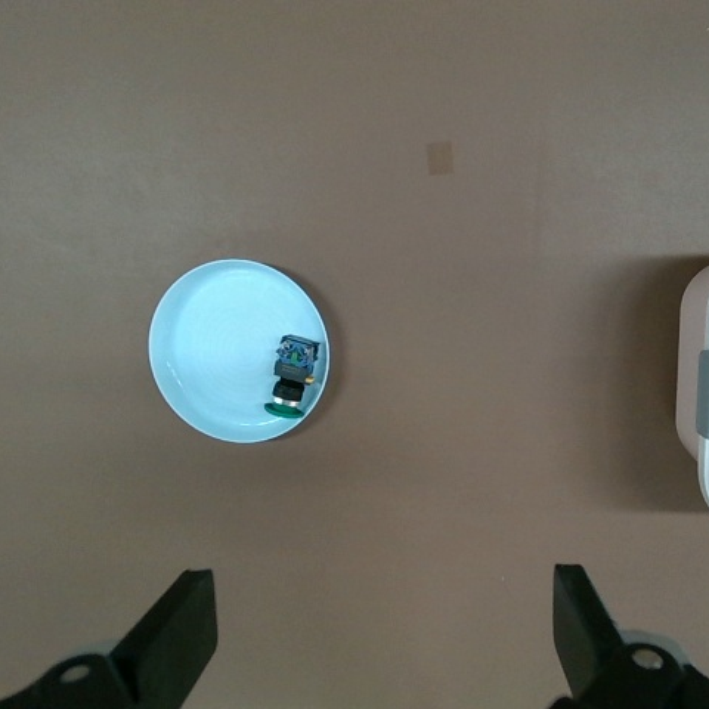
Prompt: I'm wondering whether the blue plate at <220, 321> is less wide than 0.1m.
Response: No.

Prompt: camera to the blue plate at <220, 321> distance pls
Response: 58.4cm.

